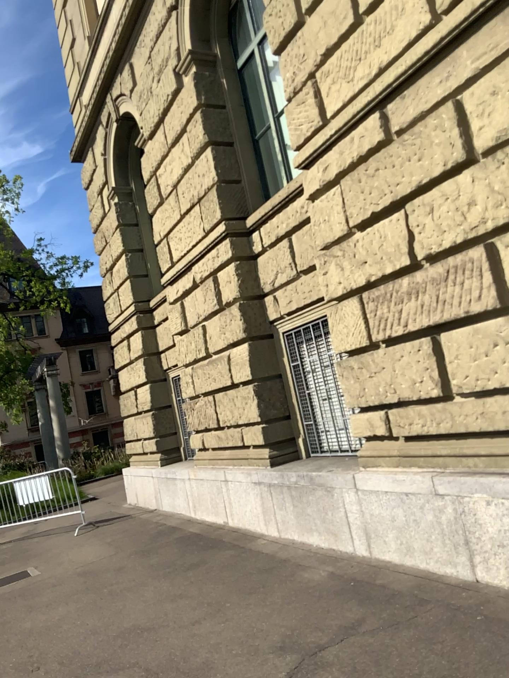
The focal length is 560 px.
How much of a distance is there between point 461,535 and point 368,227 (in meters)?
2.42

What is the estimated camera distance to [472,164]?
3689 millimetres

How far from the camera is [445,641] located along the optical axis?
3.10 metres

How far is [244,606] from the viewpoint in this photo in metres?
4.30

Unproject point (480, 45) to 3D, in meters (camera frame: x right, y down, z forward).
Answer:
(1.44, -1.82, 3.57)

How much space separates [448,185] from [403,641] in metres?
2.88

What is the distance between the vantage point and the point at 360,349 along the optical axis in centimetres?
482

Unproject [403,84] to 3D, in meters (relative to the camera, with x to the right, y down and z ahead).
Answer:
(1.14, -1.87, 4.26)

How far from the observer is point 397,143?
426 cm

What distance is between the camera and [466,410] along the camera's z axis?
154 inches

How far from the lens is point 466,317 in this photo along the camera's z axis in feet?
12.5

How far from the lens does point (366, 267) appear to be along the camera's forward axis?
15.4ft

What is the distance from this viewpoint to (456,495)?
12.8ft

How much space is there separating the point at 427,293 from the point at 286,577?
8.48ft

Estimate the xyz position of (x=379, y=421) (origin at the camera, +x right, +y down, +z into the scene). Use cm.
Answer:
(105, 75, 470)
